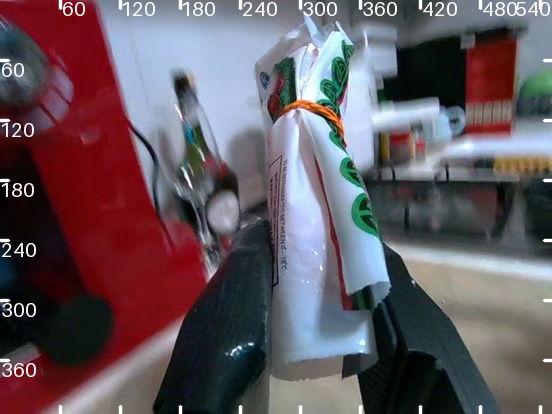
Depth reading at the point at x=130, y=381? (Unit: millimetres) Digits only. 266
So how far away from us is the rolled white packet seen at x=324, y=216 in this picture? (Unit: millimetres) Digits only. 74
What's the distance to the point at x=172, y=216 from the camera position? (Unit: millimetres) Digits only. 476
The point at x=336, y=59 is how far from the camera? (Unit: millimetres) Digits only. 118
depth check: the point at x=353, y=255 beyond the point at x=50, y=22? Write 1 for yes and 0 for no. 0
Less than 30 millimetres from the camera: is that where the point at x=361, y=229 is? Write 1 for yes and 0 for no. 0
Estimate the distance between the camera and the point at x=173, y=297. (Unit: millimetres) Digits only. 306
